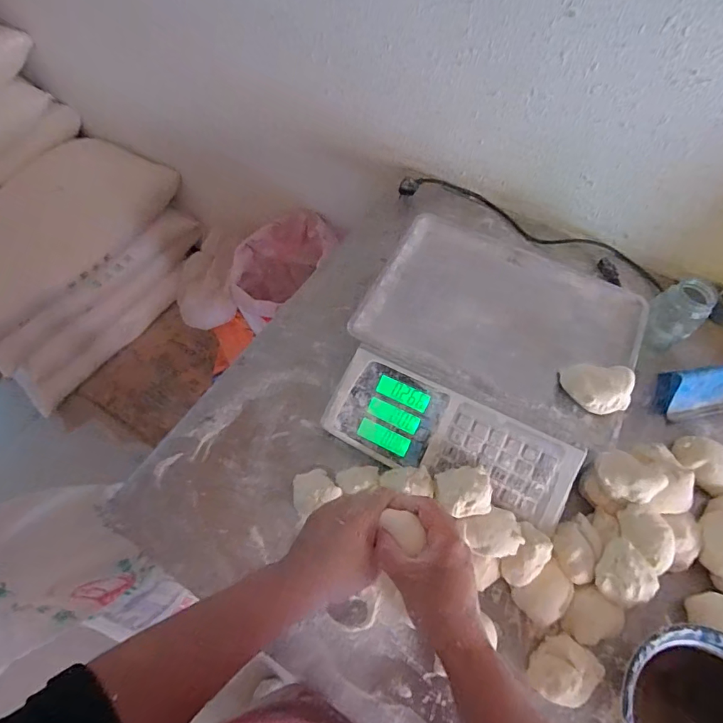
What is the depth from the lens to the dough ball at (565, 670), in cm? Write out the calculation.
Edge pixels: (532, 652), (592, 694)
Real size parallel to the image plane ≈ 7.8 cm
Apparent size = sqrt((592 - 532)^2 + (694 - 652)^2) = 73 px
Focal length ≈ 440 px
Depth = focal length * real size / apparent size = 440 * 7.8 / 73 = 47.0 cm
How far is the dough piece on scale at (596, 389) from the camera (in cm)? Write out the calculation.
Edge pixels: (558, 379), (634, 384)
Real size parallel to the image plane ≈ 9.0 cm
Apparent size = sqrt((634 - 558)^2 + (384 - 379)^2) = 76 px
Depth = focal length * real size / apparent size = 440 * 9.0 / 76 = 52.1 cm
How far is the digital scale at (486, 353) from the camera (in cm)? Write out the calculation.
Edge pixels: (351, 316), (620, 430)
Real size parallel to the image plane ≈ 40.3 cm
Apparent size = sqrt((620 - 351)^2 + (430 - 316)^2) = 292 px
Depth = focal length * real size / apparent size = 440 * 40.3 / 292 = 60.7 cm
